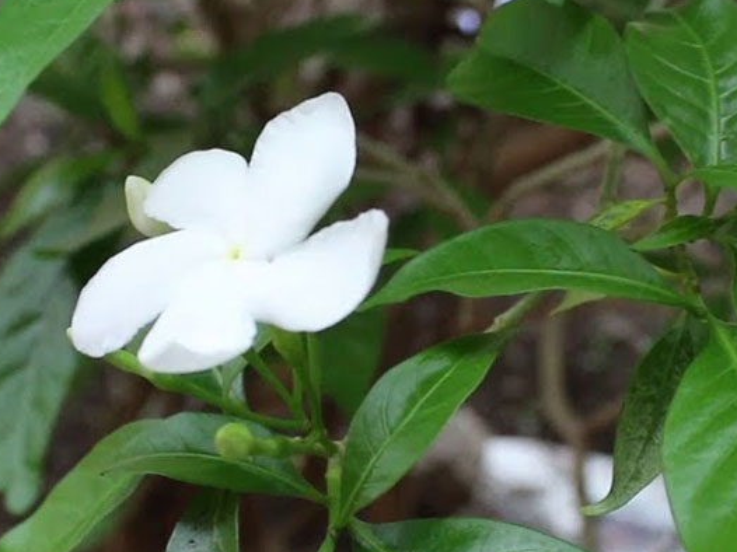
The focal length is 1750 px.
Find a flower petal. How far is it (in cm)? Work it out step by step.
Pixel: (297, 174)
Edges: (255, 257), (338, 94)
Apparent span = sqrt((338 - 255)^2 + (257 - 94)^2) = 183 px
Real span: about 2.3 cm
Distance from the camera = focal length * real span / apparent span = 1750 * 2.3 / 183 = 22.0 cm
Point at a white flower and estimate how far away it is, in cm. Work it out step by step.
Pixel: (238, 248)
Edges: (83, 352), (352, 170)
Apparent span = sqrt((352 - 83)^2 + (352 - 170)^2) = 325 px
Real span: about 4.1 cm
Distance from the camera = focal length * real span / apparent span = 1750 * 4.1 / 325 = 22.1 cm
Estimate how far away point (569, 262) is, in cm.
23.2
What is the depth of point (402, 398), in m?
0.241
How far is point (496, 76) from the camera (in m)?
0.265
